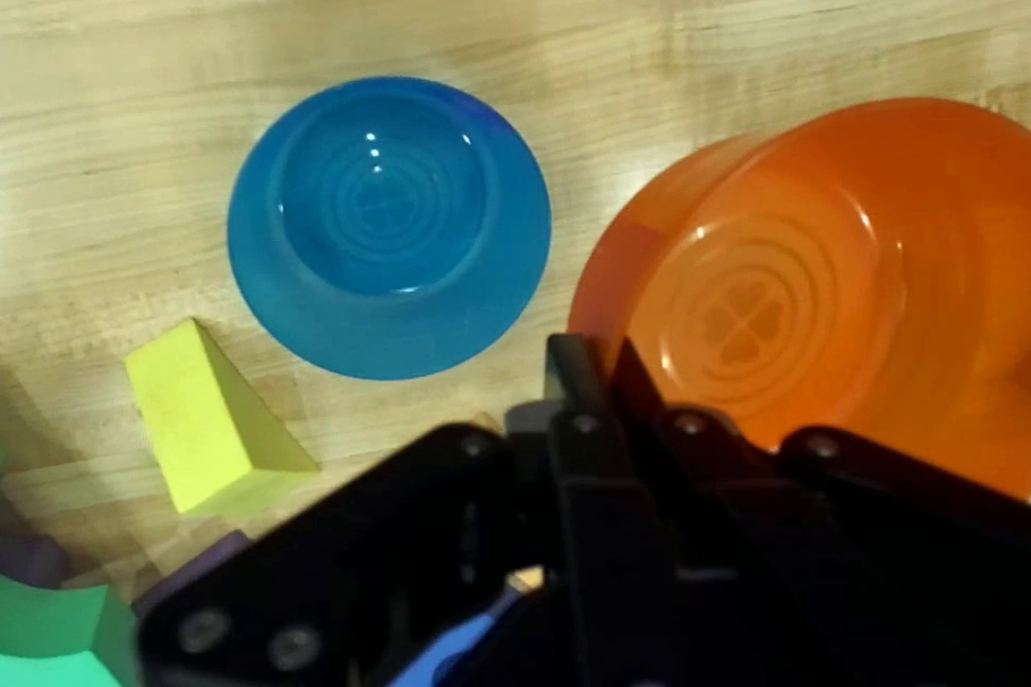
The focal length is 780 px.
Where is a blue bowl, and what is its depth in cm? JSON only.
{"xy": [386, 228], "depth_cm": 33.1}
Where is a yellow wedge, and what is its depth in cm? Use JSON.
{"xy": [194, 420], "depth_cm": 32.8}
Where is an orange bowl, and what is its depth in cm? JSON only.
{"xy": [900, 272], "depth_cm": 20.2}
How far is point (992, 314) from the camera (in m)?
0.188
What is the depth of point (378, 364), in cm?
31.9
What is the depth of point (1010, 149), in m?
0.160
